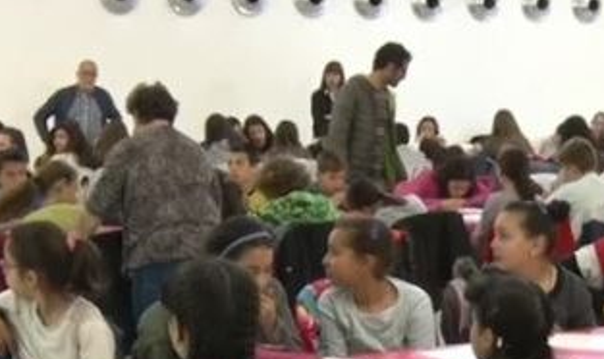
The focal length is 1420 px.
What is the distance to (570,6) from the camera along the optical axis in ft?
44.0

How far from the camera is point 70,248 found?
367 centimetres

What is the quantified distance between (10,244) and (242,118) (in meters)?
8.49

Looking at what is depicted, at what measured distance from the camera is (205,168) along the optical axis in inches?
207

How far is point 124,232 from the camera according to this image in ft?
17.2

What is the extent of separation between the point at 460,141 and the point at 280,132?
462 cm

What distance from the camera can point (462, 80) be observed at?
509 inches

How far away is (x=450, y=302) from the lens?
4.10 metres

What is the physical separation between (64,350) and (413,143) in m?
8.57

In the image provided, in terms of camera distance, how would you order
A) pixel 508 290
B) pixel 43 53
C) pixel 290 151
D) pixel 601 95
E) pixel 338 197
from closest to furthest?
pixel 508 290 → pixel 338 197 → pixel 290 151 → pixel 43 53 → pixel 601 95

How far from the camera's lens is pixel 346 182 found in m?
6.29

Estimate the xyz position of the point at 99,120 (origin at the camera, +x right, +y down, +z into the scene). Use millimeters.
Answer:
(-1429, -415, 10067)

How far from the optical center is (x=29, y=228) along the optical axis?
3.62 meters

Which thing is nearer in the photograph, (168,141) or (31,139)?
(168,141)

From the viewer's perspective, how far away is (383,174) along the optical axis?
22.3ft

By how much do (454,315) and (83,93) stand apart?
6.29 metres

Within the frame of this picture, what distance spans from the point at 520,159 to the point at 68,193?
1.85m

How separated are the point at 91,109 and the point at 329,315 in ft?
20.8

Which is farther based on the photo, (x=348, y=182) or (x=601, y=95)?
(x=601, y=95)

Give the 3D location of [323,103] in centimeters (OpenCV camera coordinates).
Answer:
(16, -59, 1096)

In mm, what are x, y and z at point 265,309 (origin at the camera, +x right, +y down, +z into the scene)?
(-95, 337, 3673)

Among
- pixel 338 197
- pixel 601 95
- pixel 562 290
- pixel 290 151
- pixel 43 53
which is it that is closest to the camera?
pixel 562 290

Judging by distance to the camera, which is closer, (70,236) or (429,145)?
(70,236)
